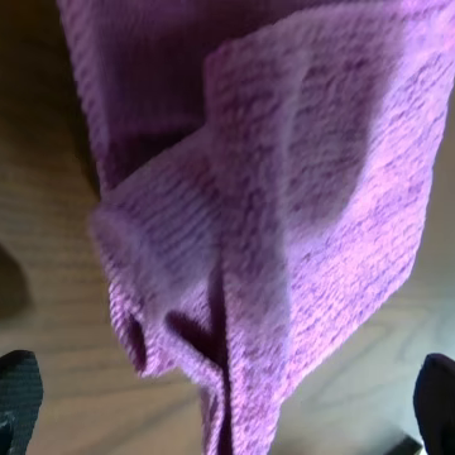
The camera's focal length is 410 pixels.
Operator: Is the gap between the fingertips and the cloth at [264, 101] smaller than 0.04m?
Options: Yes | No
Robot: No
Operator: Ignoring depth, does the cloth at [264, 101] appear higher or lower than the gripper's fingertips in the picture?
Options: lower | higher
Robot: higher
